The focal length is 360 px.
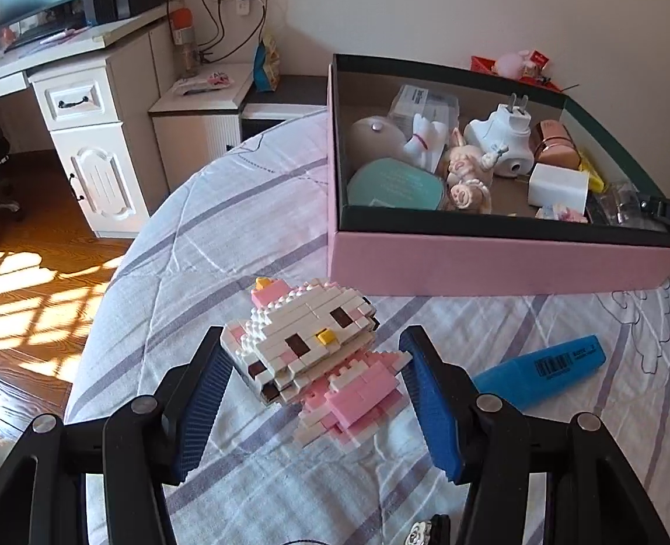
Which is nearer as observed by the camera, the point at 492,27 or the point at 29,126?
the point at 492,27

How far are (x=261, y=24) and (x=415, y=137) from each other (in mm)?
1171

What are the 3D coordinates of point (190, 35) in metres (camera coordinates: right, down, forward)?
(-0.491, -0.807, 0.968)

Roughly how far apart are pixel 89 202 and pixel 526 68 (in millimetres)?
1600

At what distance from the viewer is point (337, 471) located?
13.1cm

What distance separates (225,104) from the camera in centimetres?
92.3

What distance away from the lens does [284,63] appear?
116.9 centimetres

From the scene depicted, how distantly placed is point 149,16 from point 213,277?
1070 mm

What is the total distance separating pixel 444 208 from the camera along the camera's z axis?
0.20 meters

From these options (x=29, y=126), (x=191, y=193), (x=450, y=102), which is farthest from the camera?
(x=29, y=126)

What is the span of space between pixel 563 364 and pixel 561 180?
0.15 m

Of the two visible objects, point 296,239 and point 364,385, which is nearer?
point 364,385

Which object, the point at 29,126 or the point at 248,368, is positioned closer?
the point at 248,368

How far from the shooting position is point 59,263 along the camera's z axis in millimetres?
1035

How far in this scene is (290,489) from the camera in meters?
0.12

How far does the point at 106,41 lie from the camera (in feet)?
2.00

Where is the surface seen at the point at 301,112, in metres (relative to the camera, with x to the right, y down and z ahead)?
(-0.096, -0.470, 0.984)

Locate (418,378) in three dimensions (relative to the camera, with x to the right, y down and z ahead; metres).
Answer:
(0.024, 0.031, 0.099)

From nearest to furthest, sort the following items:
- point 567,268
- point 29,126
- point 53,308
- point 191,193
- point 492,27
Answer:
point 567,268
point 191,193
point 53,308
point 492,27
point 29,126

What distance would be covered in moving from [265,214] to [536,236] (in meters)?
0.16

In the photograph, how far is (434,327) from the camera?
0.18 metres

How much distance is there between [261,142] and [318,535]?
27.8cm

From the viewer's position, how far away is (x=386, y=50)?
1.13m
